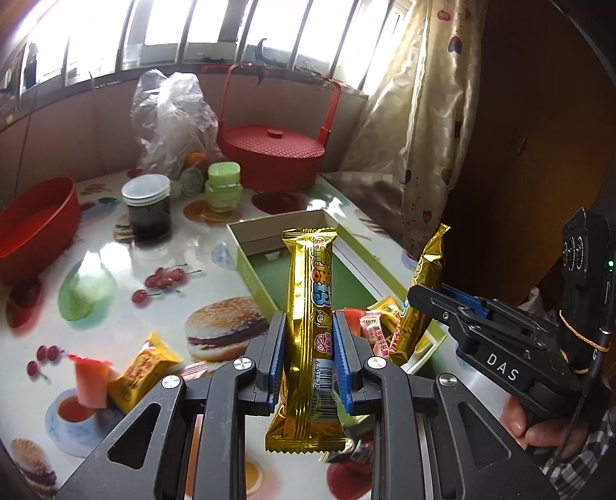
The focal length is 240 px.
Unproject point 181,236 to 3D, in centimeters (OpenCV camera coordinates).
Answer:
(-16.6, -2.9, 28.3)

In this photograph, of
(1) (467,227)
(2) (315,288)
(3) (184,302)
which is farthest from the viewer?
(1) (467,227)

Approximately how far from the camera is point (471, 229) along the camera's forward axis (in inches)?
31.65

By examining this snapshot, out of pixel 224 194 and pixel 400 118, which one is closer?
pixel 224 194

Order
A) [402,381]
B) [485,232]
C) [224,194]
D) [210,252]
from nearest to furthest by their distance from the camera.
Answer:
1. [402,381]
2. [210,252]
3. [224,194]
4. [485,232]

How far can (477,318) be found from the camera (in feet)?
0.36

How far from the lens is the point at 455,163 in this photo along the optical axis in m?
0.57

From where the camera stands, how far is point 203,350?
7.47 inches

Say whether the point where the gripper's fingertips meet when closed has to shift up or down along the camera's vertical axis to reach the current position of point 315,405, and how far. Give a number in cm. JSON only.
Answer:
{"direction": "down", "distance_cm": 2.7}

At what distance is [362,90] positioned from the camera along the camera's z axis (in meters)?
0.63

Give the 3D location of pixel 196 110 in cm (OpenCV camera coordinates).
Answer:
(-18.1, -24.5, 30.5)

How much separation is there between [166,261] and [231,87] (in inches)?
16.69

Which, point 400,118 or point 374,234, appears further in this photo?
point 400,118

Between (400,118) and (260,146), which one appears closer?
(260,146)

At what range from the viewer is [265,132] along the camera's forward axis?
0.44 meters

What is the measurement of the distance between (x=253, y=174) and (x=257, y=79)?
0.28 metres

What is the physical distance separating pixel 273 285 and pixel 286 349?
16.6 cm

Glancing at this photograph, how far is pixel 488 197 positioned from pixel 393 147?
435 millimetres

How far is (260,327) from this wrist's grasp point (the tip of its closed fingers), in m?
0.11

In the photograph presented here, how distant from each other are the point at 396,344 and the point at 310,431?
0.12 metres

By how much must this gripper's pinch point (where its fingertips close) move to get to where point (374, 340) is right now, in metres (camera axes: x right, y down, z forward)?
(0.068, 0.047, 0.086)

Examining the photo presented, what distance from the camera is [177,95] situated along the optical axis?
265 millimetres

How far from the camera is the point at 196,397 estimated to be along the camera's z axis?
62mm

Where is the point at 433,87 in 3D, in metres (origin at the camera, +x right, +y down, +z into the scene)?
(0.378, -0.506, 0.489)

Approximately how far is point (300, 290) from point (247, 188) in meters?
0.34

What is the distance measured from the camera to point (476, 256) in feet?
2.62

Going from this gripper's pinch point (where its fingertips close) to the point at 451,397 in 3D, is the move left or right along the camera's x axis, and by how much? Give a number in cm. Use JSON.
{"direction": "right", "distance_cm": 4.5}
